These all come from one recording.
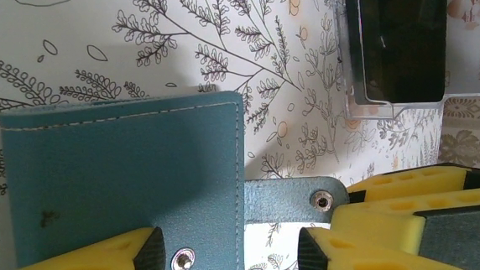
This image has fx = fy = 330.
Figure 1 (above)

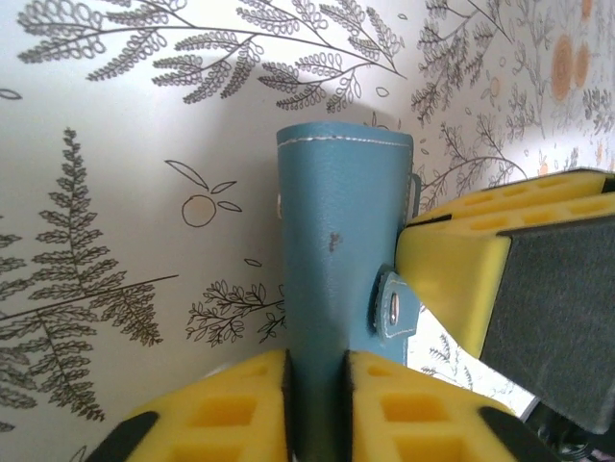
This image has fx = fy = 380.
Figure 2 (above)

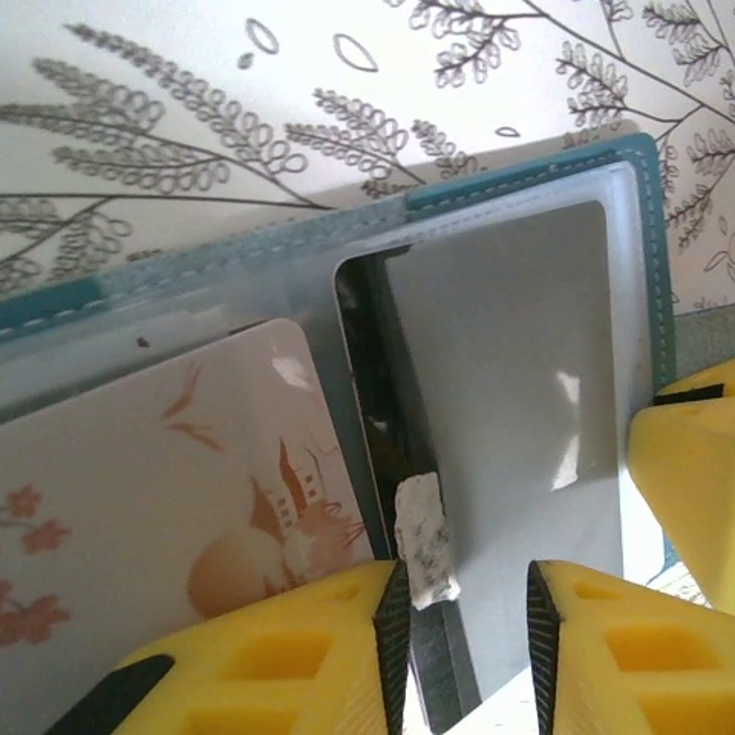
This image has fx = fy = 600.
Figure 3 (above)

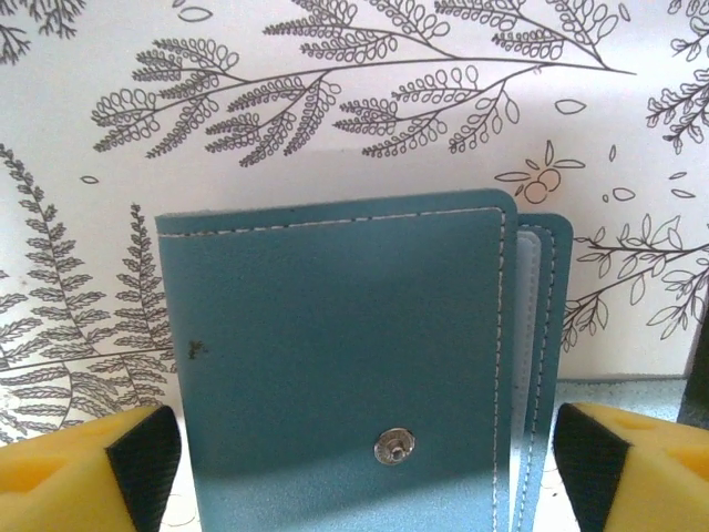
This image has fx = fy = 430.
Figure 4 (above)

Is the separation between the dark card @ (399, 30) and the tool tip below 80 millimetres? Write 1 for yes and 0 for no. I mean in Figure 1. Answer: 0
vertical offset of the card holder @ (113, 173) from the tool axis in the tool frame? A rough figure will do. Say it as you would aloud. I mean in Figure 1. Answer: twenty-two millimetres up
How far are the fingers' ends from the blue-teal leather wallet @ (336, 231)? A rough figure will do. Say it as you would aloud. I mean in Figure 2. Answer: thirty-eight millimetres
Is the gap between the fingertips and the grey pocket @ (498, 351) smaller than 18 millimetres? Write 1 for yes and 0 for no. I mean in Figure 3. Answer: 0
